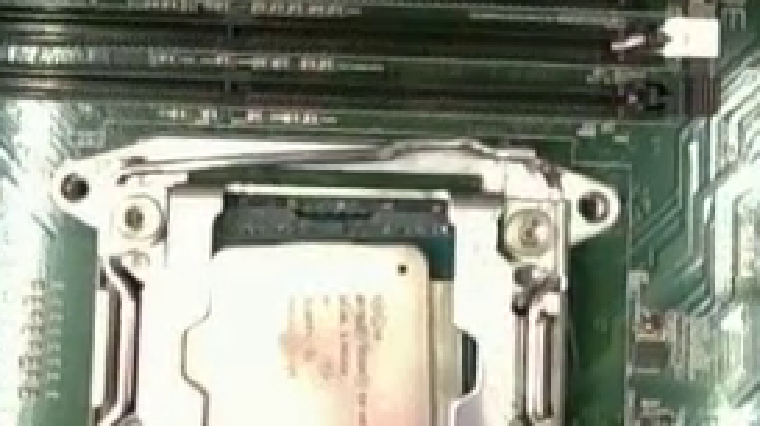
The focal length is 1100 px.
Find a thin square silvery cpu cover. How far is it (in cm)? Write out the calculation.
Position in the image: (137, 335)
Endpoints: (97, 349), (562, 354)
Size in the image = sqrt((562 - 97)**2 + (354 - 349)**2) = 465 px
Real size ~ 8.2 cm
Distance = focal length * real size / size in the image = 1100 * 8.2 / 465 = 19.4 cm
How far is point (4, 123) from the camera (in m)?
0.203
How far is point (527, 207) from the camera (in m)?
0.196
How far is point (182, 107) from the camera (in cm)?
20.2
